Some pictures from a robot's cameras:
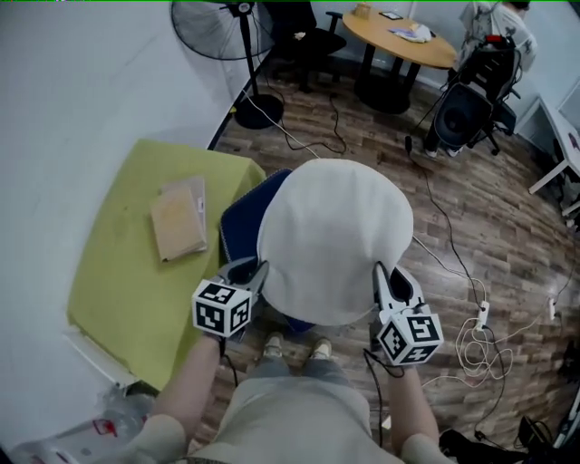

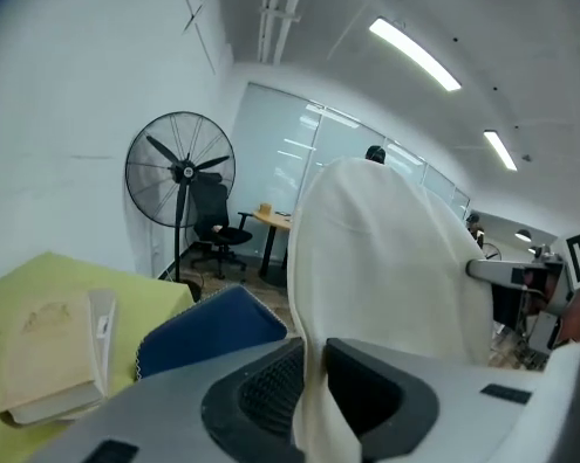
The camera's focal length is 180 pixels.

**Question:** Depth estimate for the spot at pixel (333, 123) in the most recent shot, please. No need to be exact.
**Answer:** It's roughly 8 feet from the lens.

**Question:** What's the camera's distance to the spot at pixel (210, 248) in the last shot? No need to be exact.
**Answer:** Maybe 8 feet.

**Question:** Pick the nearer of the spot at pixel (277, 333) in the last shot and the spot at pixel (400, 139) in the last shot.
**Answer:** The spot at pixel (277, 333) in the last shot is nearer the lens.

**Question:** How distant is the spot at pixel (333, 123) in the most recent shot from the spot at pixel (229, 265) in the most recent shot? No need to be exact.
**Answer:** They're about 8 feet apart.

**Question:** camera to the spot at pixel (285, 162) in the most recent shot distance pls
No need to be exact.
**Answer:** 8 feet or so.

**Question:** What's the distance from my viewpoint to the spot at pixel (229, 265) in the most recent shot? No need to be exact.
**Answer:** Roughly 8 feet from the viewpoint.

